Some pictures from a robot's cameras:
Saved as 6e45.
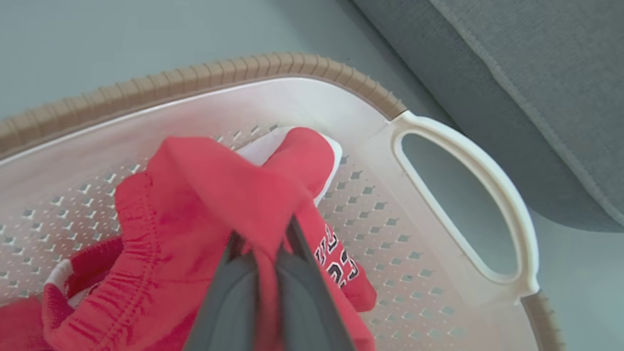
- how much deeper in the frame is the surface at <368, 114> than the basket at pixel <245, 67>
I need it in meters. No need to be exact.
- 0.04 metres
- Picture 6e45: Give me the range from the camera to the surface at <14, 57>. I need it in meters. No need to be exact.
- 0.24 metres
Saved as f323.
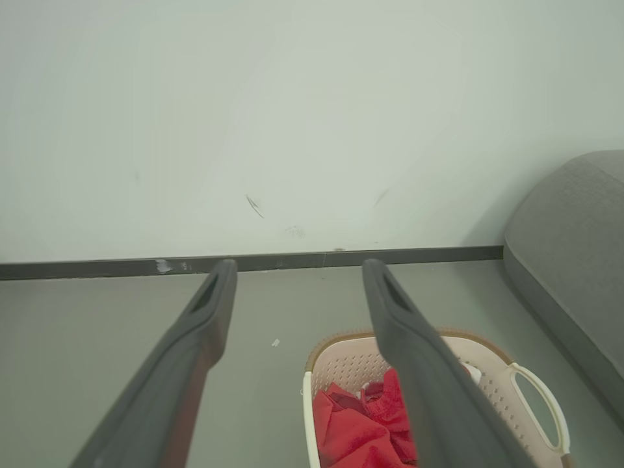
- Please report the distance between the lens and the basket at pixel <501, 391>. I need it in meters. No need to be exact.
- 0.42 metres
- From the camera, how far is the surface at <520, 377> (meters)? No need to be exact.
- 0.56 metres
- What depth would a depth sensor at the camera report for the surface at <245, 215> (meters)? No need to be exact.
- 0.62 metres
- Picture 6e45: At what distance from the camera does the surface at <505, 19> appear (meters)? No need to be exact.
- 0.31 metres
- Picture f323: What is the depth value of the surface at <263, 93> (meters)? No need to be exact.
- 0.47 metres
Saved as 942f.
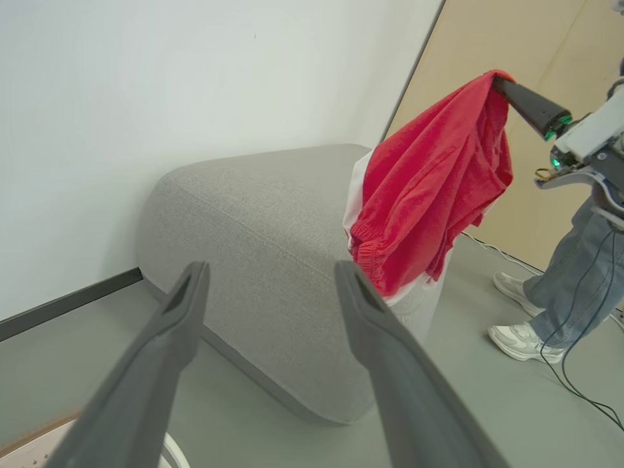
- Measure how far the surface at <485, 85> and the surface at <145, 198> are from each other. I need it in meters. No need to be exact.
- 0.61 metres
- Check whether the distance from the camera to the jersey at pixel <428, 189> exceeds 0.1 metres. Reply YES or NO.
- YES
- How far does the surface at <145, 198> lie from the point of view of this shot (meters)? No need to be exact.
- 0.64 metres
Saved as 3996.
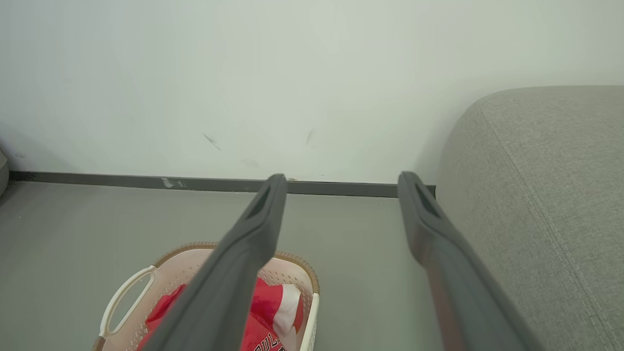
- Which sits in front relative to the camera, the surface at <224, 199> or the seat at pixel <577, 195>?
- The seat at pixel <577, 195>
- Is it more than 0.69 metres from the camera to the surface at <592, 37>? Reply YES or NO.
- NO
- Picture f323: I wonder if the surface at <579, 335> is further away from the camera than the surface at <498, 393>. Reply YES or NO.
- YES
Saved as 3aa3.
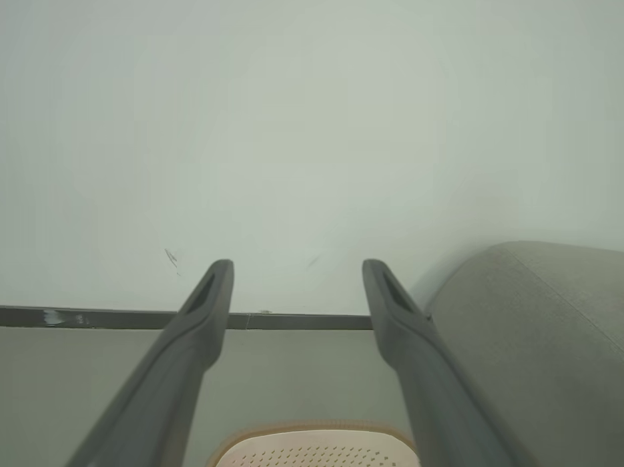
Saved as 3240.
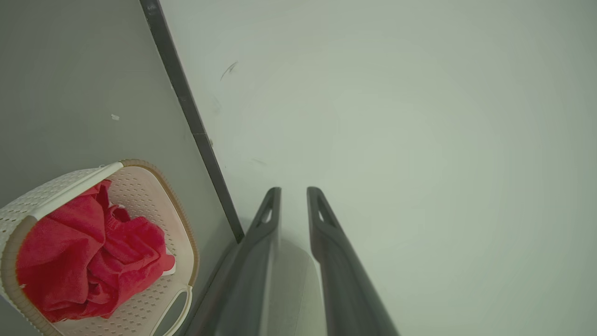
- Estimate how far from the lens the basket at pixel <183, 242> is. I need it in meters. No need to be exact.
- 0.44 metres
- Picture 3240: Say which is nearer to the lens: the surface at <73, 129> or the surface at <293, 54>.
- The surface at <73, 129>
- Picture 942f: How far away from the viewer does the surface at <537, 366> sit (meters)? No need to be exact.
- 1.02 metres
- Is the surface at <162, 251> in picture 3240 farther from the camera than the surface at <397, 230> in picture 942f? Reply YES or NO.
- YES
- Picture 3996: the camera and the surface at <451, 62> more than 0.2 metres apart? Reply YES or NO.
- YES
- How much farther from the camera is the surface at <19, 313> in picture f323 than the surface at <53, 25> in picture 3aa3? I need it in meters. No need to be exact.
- 0.23 metres
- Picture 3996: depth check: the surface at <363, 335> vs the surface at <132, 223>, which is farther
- The surface at <132, 223>
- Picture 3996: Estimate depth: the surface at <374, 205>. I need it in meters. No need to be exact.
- 0.70 metres
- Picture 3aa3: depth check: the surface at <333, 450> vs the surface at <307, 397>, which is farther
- The surface at <307, 397>
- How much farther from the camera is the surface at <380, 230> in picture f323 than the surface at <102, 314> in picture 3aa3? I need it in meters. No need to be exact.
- 0.12 metres
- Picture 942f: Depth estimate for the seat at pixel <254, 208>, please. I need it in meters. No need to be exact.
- 0.52 metres
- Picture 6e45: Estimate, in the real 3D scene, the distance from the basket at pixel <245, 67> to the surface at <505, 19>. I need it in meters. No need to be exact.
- 0.27 metres
